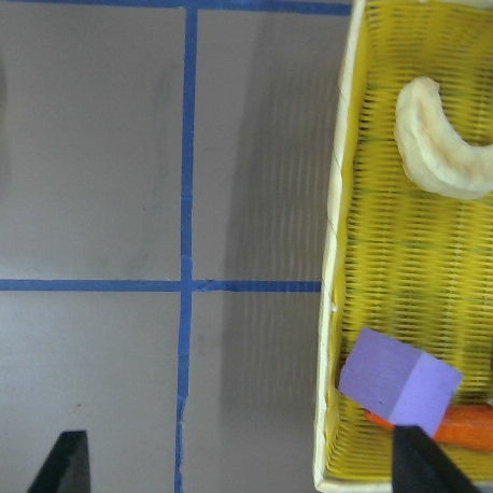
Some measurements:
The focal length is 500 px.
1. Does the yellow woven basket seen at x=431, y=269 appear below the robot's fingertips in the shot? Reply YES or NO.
NO.
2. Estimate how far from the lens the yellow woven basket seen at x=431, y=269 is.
The picture puts the yellow woven basket seen at x=431, y=269 at a depth of 44.3 cm.
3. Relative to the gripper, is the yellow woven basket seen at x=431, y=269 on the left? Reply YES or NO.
NO
